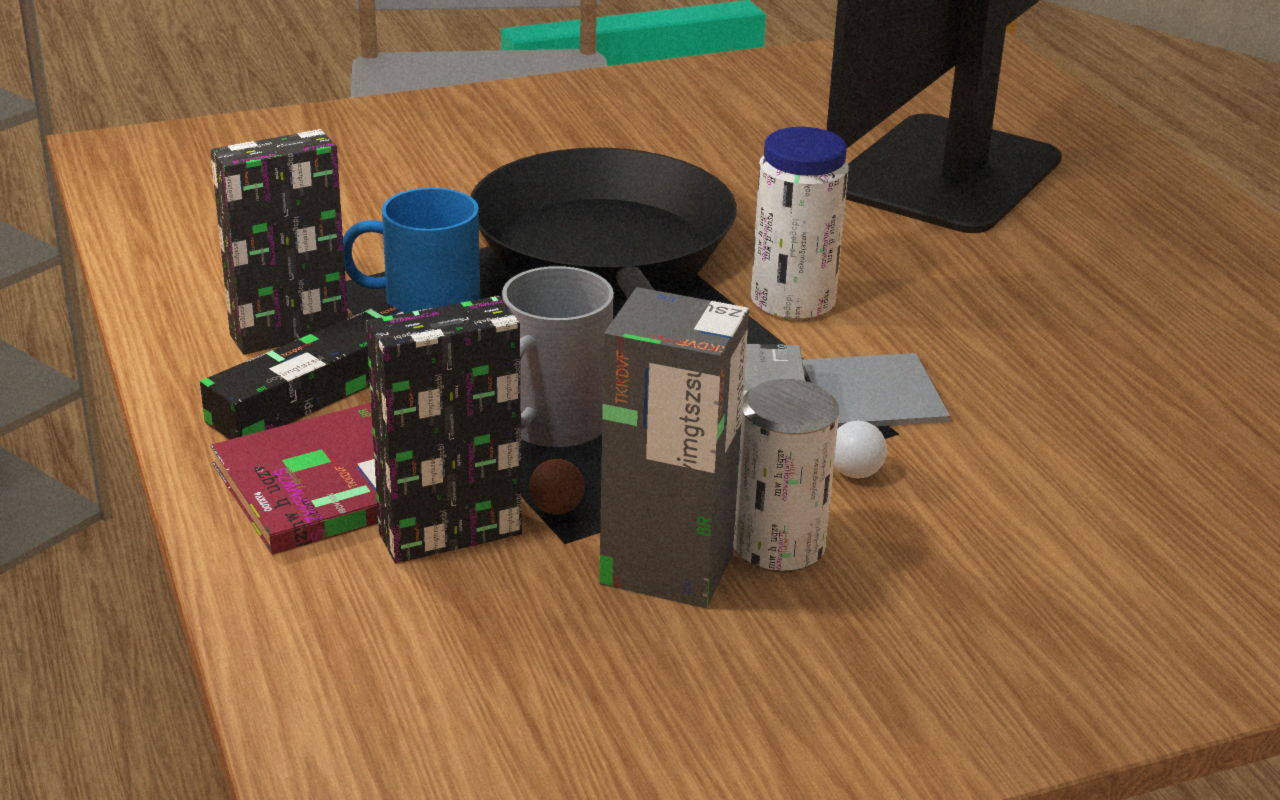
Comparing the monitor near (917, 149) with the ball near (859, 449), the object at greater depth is the monitor.
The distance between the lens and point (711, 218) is 171 centimeters.
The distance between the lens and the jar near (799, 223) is 154 centimeters.
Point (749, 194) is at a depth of 180 centimeters.
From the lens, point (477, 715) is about 116 centimeters away.
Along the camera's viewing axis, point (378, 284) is 158 centimeters out.
